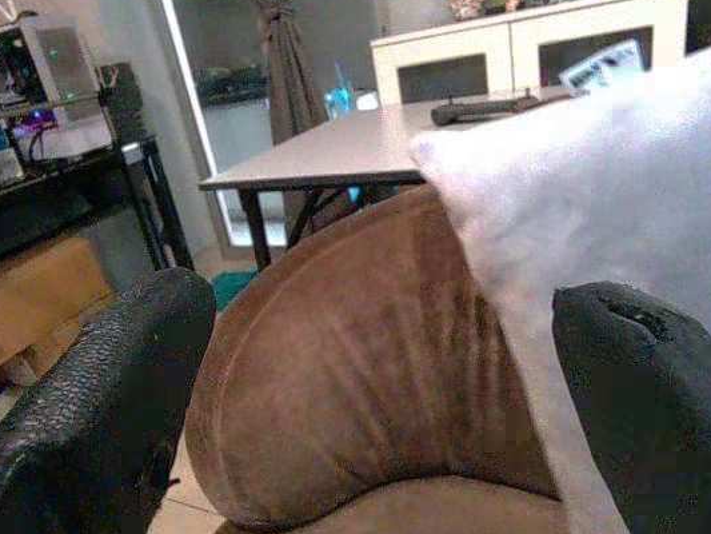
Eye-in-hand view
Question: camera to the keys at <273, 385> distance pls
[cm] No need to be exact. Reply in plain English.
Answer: I'd need a view that shows the keys, and this one doesn't.

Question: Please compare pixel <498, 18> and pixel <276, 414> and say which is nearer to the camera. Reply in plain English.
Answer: Of pixel <498, 18> and pixel <276, 414>, nearest the camera position is pixel <276, 414>.

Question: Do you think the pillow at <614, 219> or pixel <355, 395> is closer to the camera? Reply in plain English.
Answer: Out of the pillow at <614, 219> and pixel <355, 395>, closest to the camera is the pillow at <614, 219>.

